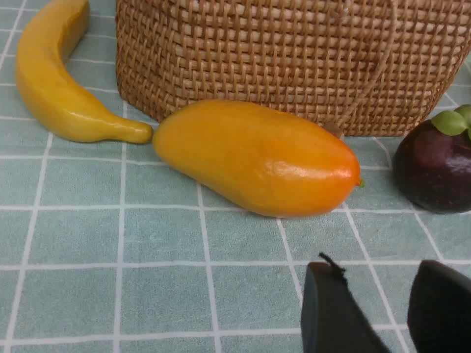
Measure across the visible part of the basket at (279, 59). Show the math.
Real size ≈ 23.5 cm
Edge pixels: (116, 68), (458, 68)
Size in the image = 458 - 116 = 342 px
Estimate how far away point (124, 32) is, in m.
0.29
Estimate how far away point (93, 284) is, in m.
0.23
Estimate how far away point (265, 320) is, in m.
0.23
